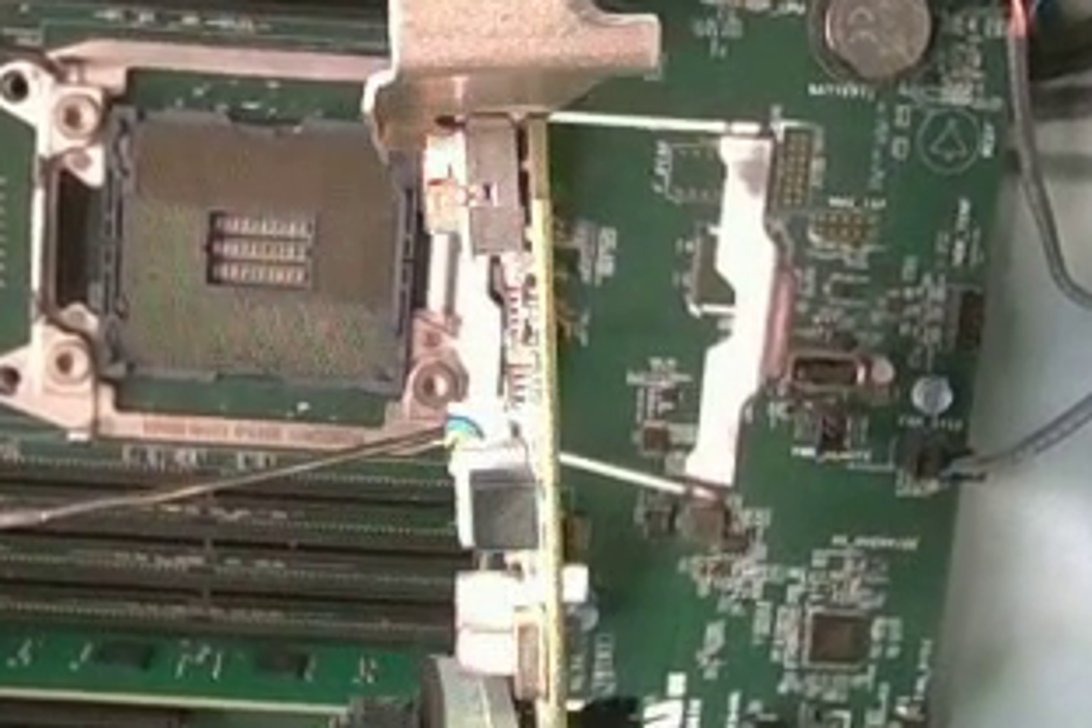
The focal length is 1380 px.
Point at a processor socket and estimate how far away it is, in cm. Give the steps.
Position in the image: (229, 250)
Edge pixels: (32, 247), (421, 256)
Span in pixels = √((421 - 32)² + (256 - 247)²) = 389 px
Actual span ≈ 7.3 cm
Depth = focal length · actual span / span in pixels = 1380 · 7.3 / 389 = 25.9 cm
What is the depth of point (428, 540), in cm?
27.1
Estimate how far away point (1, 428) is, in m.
0.269
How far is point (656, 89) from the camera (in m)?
0.264
